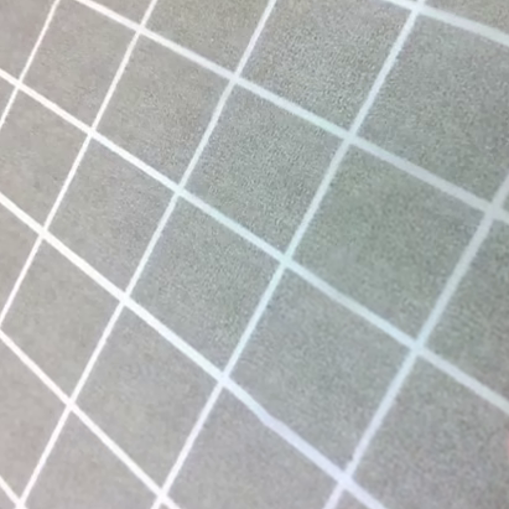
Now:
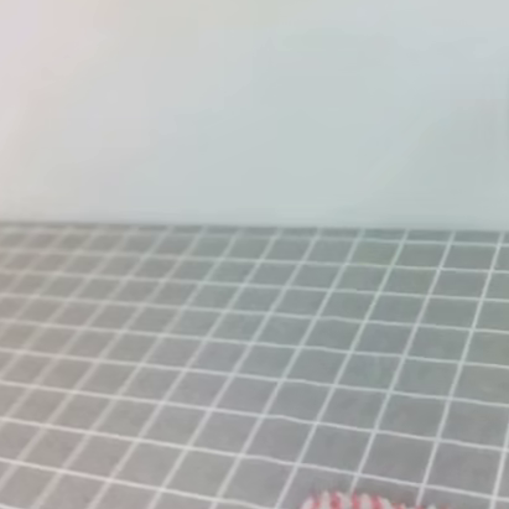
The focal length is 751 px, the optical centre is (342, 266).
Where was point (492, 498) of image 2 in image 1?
out of view
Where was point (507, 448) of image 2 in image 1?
out of view
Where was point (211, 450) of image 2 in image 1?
out of view
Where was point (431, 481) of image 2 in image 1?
out of view
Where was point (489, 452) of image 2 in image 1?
out of view
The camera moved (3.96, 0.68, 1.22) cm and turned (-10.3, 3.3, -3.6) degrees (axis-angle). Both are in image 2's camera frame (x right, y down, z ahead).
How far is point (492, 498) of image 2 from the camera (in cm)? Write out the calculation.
Match in image 1: out of view, so can't triangulate
Depth by eye ≈ 30.3 cm
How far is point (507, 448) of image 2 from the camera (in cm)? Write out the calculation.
Match in image 1: out of view, so can't triangulate
Depth by eye ≈ 32.2 cm
